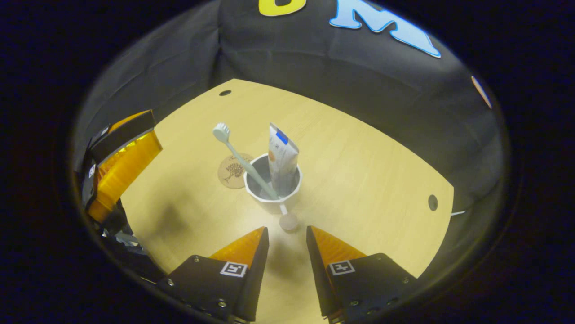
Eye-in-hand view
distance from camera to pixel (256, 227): 24.2 cm.
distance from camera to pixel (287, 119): 40.4 cm.
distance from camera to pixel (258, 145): 35.1 cm.
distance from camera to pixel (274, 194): 20.8 cm.
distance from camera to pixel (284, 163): 14.7 cm.
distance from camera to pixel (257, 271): 7.4 cm.
